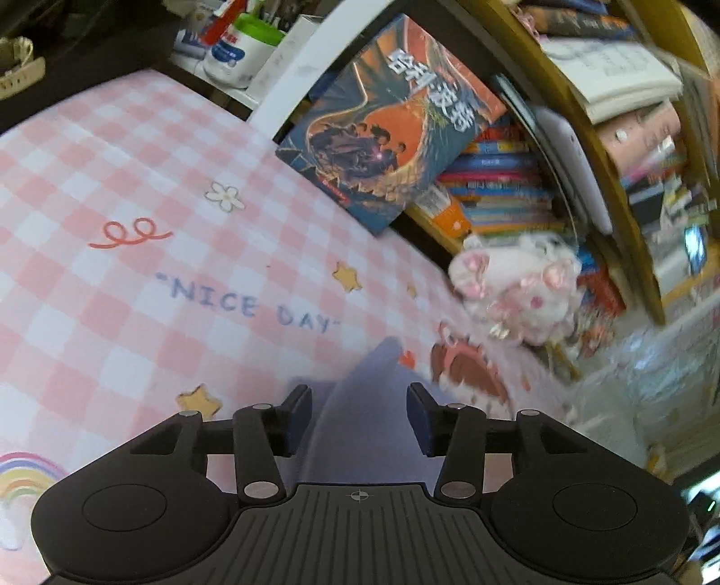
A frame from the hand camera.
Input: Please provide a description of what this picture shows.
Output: A black gripper is positioned near a purple cloth-like item on a pink and white checked surface decorated with stars and lettering, with books, shelves and a plush toy in the background.
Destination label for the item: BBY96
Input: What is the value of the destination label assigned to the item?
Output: BBY96
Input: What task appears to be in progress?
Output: The gripper appears to be handling a purple cloth-like item on the table.
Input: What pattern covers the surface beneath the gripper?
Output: Pink and white checks
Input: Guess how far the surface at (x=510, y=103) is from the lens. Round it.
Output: 36 cm
